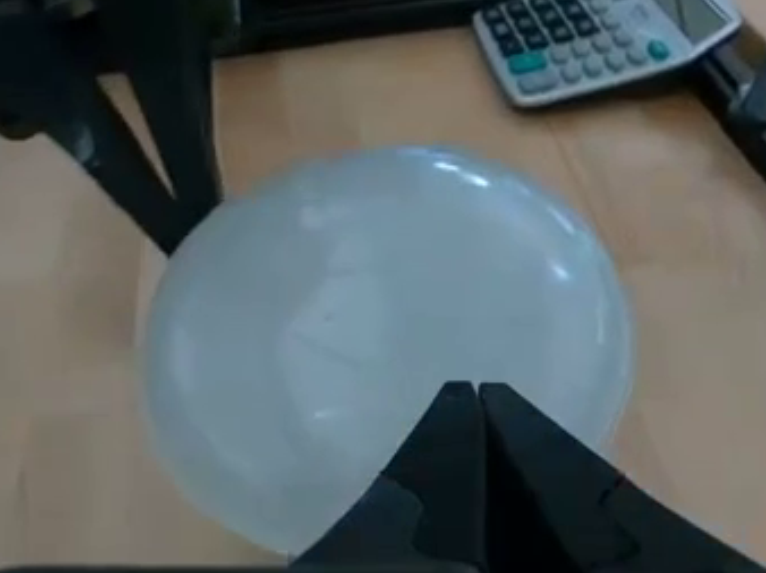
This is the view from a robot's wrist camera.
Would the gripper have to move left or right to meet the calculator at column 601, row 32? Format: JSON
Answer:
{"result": "right"}
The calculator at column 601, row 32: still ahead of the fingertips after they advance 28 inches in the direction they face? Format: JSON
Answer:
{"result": false}
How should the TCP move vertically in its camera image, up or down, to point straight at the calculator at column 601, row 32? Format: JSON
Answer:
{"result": "up"}
